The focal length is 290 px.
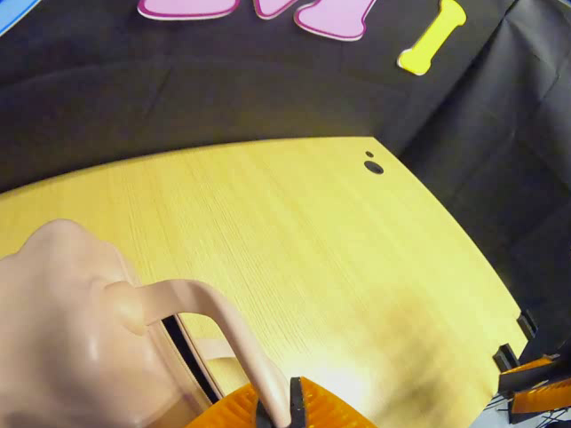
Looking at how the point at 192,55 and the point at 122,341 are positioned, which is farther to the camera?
the point at 192,55

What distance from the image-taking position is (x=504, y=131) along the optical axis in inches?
27.32

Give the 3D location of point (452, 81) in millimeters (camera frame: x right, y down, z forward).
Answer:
(477, -467, 652)

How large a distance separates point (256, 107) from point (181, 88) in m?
0.153

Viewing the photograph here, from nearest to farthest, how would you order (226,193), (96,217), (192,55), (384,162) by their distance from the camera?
(192,55)
(96,217)
(226,193)
(384,162)

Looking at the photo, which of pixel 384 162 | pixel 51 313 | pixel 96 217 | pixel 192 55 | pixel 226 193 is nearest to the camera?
pixel 51 313

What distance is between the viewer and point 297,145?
0.656 metres

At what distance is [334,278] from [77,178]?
1.602 ft

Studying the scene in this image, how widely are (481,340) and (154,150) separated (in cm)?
75.4

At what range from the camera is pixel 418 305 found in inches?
17.52

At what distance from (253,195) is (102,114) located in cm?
30.0

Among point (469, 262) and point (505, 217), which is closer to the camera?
point (469, 262)

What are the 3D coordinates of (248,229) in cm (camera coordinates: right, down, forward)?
(-5.9, 2.7, 45.1)

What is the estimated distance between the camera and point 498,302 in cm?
52.6

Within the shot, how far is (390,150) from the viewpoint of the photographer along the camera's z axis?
891 millimetres

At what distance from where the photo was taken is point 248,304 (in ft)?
1.197

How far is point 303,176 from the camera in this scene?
58.2cm

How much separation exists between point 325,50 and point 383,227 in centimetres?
39.6

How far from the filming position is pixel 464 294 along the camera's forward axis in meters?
0.502

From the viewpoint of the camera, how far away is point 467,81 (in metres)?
0.690

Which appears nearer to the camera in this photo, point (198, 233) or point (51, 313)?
point (51, 313)

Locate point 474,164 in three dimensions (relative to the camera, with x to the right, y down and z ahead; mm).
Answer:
(641, -218, 822)
